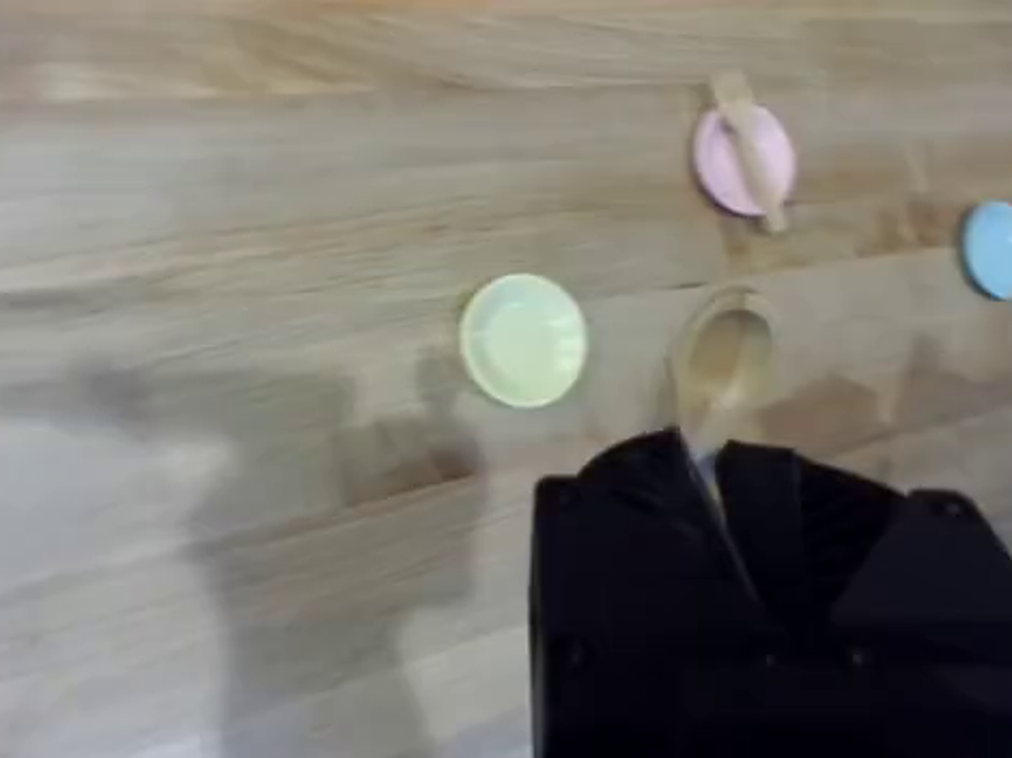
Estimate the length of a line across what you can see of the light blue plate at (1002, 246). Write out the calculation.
Actual span ≈ 7.7 cm
Edges: (1001, 203), (1001, 298)
Apparent span = 298 - 203 = 95 px
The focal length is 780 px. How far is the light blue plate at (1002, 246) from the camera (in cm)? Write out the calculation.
Depth = focal length · actual span / apparent span = 780 · 7.7 / 95 = 63.2 cm
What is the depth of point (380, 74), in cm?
45.4
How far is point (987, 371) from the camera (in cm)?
62.4
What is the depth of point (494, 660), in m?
0.452
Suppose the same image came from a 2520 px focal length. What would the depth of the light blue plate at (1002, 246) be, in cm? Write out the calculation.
Depth = focal length · actual span / apparent span = 2520 · 7.7 / 95 = 204.3 cm
